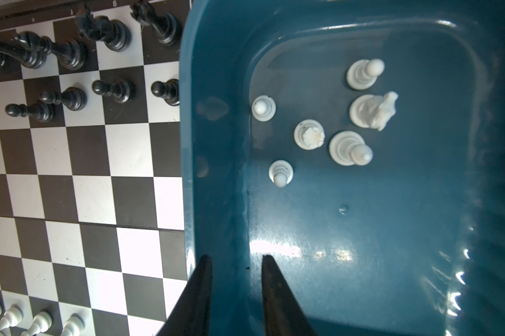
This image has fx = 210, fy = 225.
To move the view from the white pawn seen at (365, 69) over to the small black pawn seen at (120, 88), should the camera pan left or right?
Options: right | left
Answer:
left
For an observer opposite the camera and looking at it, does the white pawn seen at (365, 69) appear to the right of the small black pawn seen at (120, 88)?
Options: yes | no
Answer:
no
